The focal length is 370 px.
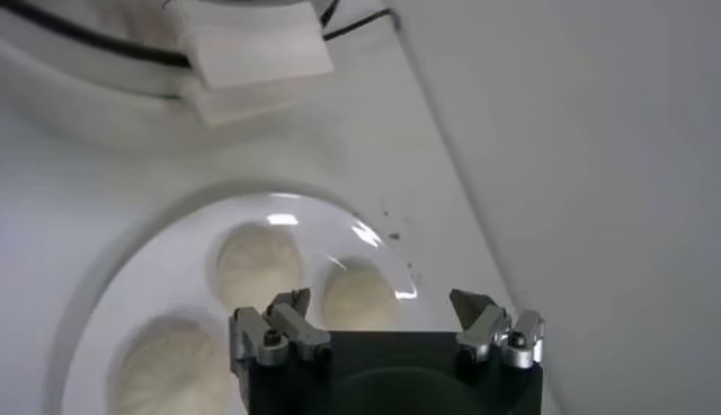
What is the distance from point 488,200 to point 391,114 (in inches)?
6.86

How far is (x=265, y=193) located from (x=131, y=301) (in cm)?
13.7

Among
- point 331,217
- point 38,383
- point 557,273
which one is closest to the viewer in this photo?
point 38,383

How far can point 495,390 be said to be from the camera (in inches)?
5.28

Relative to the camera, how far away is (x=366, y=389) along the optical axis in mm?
129

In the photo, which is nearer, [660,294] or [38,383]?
[38,383]

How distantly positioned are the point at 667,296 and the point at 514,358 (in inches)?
14.23

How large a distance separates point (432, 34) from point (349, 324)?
1.333 ft

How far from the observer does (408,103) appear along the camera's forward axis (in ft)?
1.56

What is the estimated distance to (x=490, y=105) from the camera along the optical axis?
48.6 centimetres

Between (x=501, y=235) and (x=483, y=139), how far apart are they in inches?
5.12

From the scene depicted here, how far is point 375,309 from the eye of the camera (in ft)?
1.23

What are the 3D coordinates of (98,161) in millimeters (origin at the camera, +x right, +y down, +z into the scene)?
(-213, -40, 297)

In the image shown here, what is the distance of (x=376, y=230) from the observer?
1.313 feet

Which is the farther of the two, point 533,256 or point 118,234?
point 533,256

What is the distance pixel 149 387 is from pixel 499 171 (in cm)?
44.1

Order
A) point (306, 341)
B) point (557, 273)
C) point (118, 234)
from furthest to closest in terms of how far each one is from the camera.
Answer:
point (557, 273), point (118, 234), point (306, 341)

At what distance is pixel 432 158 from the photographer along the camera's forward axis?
0.47 meters

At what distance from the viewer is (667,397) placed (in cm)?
42.0

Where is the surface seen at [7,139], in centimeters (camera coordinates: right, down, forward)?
(-26.3, -5.3, 27.4)

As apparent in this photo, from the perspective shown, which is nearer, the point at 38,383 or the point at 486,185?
the point at 38,383

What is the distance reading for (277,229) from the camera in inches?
13.54

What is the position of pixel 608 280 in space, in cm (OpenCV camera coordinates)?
(28.5, 8.0, 43.3)
